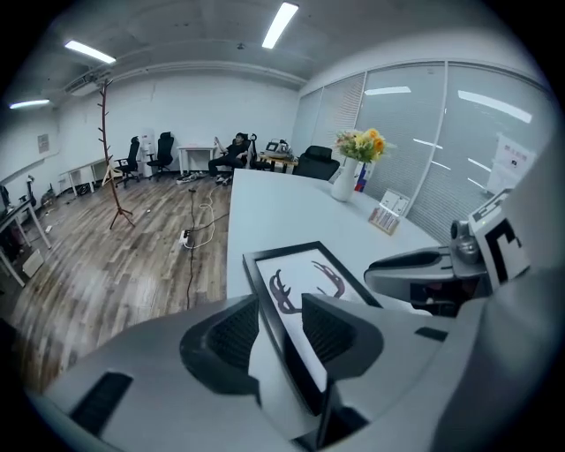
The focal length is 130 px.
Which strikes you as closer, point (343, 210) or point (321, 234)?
point (321, 234)

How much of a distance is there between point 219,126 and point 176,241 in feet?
10.553

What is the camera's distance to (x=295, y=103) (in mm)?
2814

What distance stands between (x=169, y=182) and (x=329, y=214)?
355.8 cm

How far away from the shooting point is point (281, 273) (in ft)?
0.619

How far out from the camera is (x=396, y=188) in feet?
3.553

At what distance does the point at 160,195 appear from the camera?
188.1 centimetres

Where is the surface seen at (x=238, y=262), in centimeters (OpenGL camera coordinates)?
(-6.9, -5.6, -20.1)

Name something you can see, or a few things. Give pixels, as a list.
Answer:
- floor (88, 282)

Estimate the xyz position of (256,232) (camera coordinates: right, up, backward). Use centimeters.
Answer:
(-5.5, -1.1, -27.7)

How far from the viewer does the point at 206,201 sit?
6.533 feet

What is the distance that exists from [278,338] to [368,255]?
0.889 feet

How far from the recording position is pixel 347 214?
1.577ft

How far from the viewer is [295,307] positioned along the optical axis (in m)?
0.147

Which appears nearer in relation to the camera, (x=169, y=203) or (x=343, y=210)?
(x=343, y=210)

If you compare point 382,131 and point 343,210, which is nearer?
point 343,210

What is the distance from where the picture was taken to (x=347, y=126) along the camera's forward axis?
5.150ft

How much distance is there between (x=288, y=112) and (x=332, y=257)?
415.1 cm
